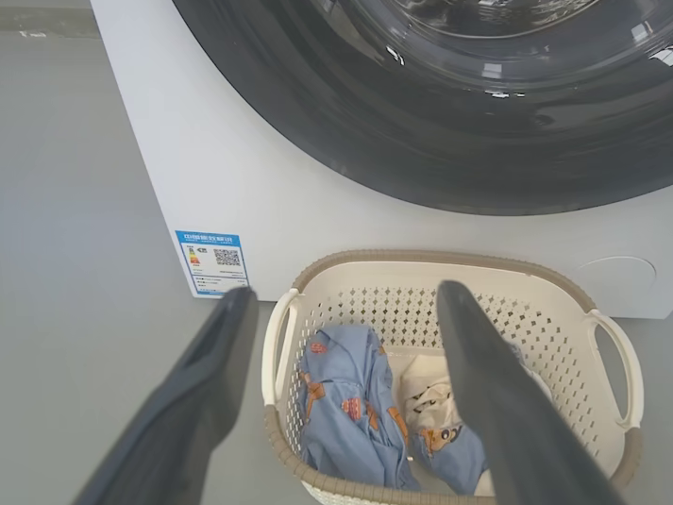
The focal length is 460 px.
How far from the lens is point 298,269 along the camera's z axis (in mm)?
511

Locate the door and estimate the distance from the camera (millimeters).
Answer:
[512,169], 347 millimeters

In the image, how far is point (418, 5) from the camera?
12.93 inches

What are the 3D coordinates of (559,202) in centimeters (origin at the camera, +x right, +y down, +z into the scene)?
(17.8, -4.0, 36.6)

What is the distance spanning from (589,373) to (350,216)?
252 millimetres

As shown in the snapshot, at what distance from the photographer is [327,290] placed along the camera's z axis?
0.47 m

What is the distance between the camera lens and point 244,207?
448 millimetres

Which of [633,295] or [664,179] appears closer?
[664,179]

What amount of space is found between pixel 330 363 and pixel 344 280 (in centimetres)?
8.3

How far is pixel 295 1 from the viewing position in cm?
28.4

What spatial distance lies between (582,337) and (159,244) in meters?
0.52

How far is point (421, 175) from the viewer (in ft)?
1.18

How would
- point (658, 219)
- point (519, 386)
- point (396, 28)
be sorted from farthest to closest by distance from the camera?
point (658, 219)
point (396, 28)
point (519, 386)

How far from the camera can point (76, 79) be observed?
90.9 centimetres

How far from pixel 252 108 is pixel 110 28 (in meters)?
0.11

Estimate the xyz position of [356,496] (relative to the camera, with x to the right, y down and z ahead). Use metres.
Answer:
(0.013, 0.163, 0.326)

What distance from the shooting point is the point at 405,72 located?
32.1 cm
